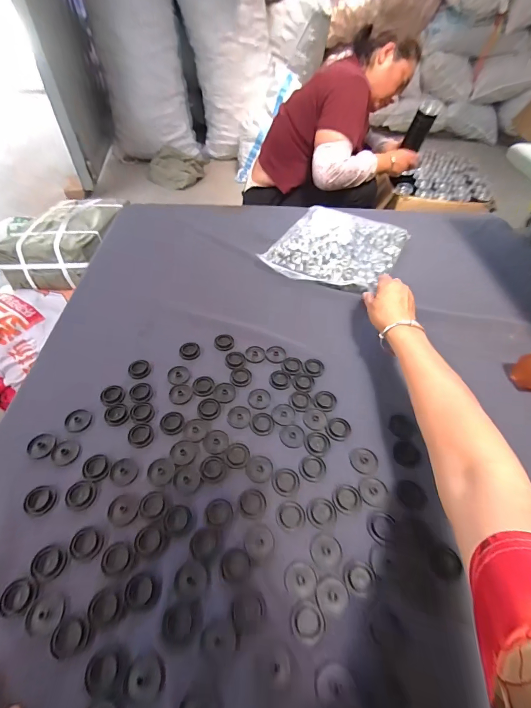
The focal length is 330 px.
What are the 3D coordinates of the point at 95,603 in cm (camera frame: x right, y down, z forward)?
(-16.7, 24.6, 32.6)

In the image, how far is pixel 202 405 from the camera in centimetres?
46.9

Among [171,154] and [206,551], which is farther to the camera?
[171,154]

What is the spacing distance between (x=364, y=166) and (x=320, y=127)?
0.653 feet

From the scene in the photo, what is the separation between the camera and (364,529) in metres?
0.372

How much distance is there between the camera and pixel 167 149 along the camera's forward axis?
6.561 feet

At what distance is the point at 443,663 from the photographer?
29.9 cm

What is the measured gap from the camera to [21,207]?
1.706 m

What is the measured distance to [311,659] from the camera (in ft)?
1.003

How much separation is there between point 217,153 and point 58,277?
1.832 metres

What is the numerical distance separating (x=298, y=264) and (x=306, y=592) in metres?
0.537

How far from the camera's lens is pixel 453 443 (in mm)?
325

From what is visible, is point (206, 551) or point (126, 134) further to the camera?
point (126, 134)

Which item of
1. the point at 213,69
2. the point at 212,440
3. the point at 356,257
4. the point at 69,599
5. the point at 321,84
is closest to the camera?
the point at 69,599

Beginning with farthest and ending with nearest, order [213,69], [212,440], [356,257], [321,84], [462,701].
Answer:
[213,69] > [321,84] > [356,257] > [212,440] > [462,701]

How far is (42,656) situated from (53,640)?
12mm

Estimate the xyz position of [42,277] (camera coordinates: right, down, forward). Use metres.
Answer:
(-0.566, -0.193, 0.838)

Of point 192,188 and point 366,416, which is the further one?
point 192,188

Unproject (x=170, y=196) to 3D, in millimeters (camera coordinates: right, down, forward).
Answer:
(-518, -859, 1800)

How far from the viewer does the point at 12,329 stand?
0.777 meters

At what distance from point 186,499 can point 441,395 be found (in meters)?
0.313

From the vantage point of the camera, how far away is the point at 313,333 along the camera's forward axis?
0.573m

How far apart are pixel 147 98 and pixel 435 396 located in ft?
8.176
